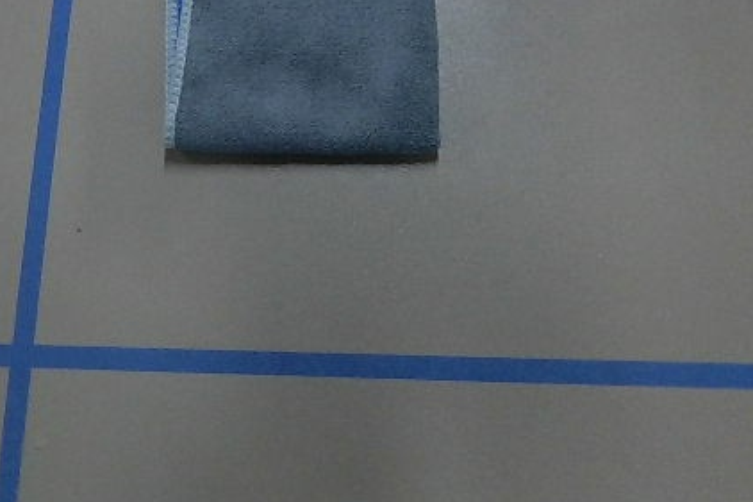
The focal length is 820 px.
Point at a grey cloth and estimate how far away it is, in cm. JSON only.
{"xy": [298, 8], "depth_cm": 38.8}
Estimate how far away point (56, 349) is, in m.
0.368
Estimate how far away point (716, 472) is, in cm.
32.8
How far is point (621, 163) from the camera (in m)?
0.364
